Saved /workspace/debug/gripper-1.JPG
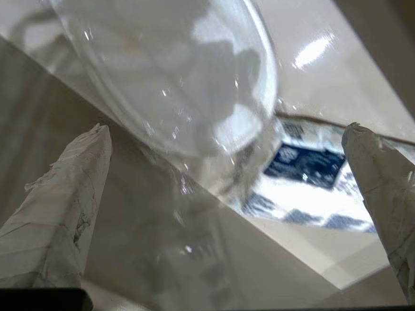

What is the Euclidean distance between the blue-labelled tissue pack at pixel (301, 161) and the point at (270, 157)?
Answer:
About 3 centimeters
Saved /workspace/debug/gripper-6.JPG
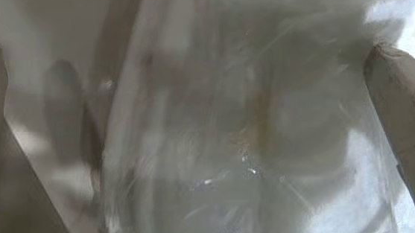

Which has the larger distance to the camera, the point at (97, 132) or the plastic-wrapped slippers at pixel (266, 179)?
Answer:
The point at (97, 132)
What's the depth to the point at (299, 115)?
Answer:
About 14 centimeters
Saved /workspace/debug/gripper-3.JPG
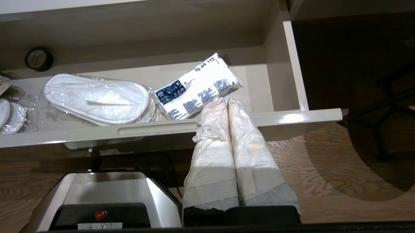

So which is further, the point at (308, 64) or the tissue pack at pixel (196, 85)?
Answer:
The point at (308, 64)
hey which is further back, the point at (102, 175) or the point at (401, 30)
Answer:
The point at (401, 30)
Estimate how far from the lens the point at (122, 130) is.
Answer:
About 34 centimeters
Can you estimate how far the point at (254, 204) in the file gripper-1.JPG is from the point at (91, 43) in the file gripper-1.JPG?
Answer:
About 19 centimeters
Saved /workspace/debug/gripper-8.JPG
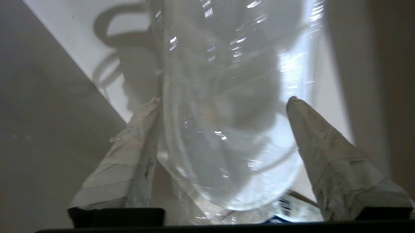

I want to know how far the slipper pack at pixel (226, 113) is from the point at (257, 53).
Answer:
About 5 centimeters
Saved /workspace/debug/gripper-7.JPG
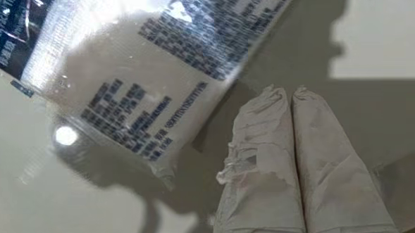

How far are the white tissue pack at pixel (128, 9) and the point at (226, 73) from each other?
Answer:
About 3 centimeters
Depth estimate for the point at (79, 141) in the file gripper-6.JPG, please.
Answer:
About 17 centimeters
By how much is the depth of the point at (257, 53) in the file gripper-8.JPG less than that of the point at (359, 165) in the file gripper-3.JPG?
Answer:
74 centimeters
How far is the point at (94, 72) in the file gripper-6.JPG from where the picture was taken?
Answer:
About 16 centimeters
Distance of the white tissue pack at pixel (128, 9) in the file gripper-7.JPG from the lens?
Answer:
About 14 centimeters
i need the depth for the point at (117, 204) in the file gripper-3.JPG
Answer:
About 61 centimeters
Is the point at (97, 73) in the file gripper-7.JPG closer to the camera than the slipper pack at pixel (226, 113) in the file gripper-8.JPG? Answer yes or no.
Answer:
Yes
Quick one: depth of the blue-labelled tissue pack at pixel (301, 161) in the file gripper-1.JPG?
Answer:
About 26 centimeters
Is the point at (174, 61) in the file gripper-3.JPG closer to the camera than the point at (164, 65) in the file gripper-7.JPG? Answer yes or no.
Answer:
No
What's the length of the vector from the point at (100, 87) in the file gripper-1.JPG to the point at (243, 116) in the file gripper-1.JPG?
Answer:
About 11 centimeters
